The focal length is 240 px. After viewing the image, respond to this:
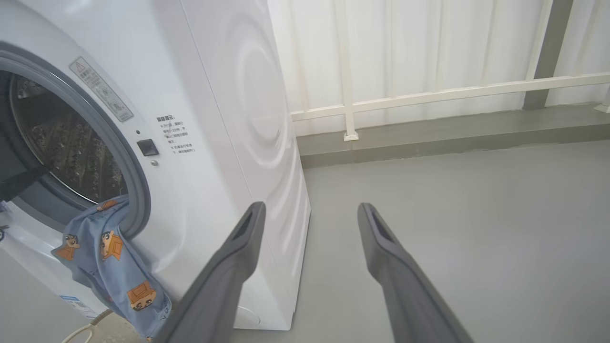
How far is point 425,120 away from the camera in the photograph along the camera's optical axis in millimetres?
1212

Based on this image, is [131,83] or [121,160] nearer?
[131,83]

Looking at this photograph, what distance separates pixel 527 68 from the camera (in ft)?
3.173

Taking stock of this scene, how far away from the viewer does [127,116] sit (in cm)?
28.5

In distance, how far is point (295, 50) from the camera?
1035 millimetres

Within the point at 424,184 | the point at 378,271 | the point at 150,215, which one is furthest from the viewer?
the point at 424,184

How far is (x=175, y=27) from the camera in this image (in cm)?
23.0

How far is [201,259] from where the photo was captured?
391 mm

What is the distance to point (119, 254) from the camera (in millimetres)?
397

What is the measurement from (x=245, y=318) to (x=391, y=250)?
503 mm

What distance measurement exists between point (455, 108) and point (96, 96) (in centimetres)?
136.2

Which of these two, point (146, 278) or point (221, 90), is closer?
point (221, 90)

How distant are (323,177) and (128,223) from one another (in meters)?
0.805

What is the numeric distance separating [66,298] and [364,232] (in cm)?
81.4

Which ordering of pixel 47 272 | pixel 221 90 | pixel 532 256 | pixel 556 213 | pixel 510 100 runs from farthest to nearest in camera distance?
pixel 510 100 > pixel 556 213 > pixel 532 256 > pixel 47 272 > pixel 221 90

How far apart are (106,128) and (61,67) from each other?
0.260 ft

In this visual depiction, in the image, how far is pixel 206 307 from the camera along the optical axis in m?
0.061

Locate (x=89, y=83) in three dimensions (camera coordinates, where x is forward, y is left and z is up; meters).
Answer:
(0.268, 0.254, 0.125)

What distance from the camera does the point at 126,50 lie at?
0.226 meters

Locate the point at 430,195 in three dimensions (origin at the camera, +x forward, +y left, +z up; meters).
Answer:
(0.827, -0.447, -0.023)

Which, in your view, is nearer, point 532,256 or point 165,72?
point 165,72

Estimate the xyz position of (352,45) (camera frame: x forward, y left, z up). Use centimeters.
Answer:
(100.8, -20.7, 61.8)

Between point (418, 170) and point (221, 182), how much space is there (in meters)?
0.890
